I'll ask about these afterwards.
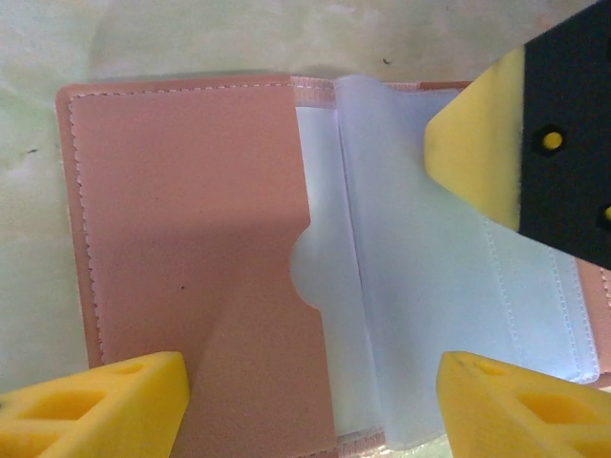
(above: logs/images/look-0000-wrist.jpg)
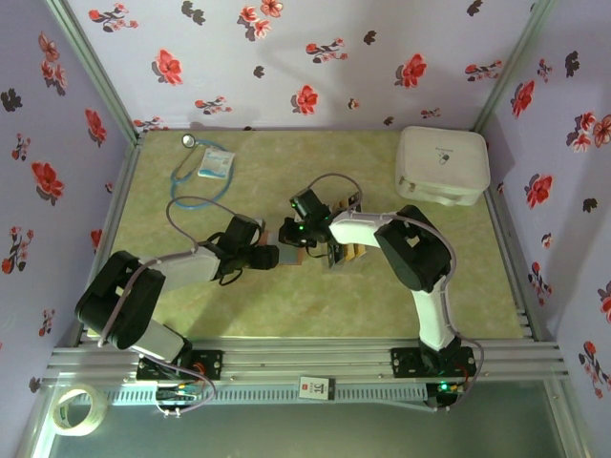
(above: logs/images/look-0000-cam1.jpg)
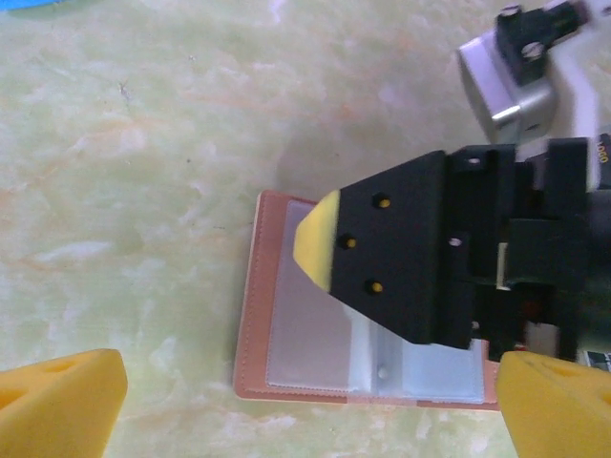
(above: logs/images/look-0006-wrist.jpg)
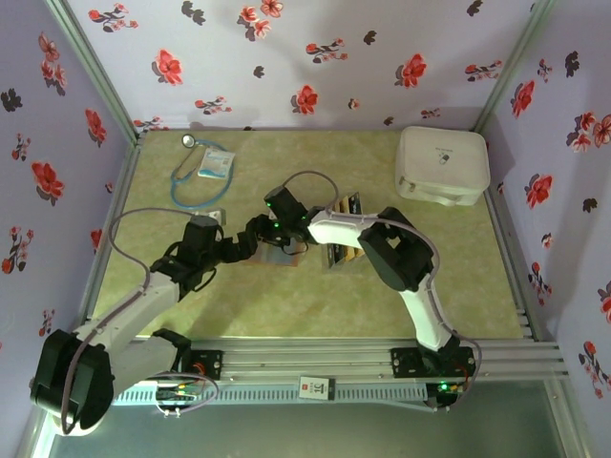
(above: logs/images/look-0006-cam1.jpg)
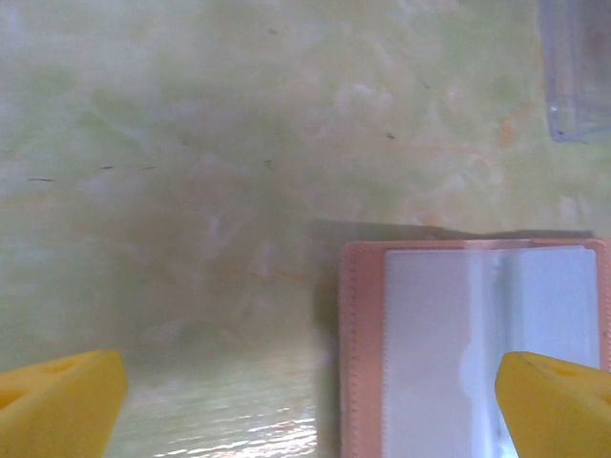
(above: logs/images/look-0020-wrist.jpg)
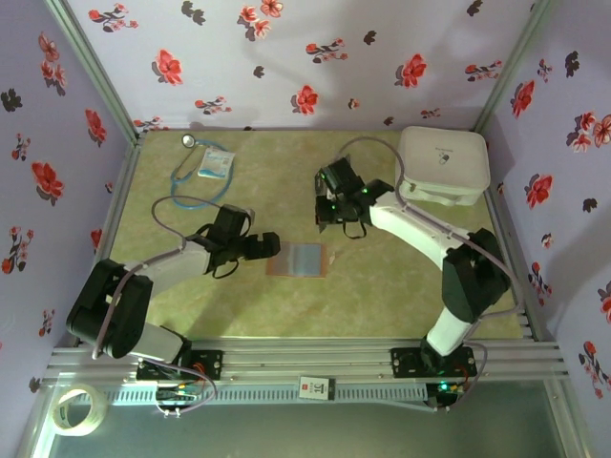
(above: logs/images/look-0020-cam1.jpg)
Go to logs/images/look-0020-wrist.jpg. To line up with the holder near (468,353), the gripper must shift right.
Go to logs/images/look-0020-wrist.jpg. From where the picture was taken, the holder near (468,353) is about 15.1 cm away.
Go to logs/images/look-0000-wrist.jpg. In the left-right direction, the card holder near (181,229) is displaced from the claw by 3.4 cm left.
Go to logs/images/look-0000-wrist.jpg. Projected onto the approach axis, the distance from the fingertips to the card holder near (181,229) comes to 1.8 cm.
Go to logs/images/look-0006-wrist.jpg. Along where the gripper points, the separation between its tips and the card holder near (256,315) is 7.6 cm.
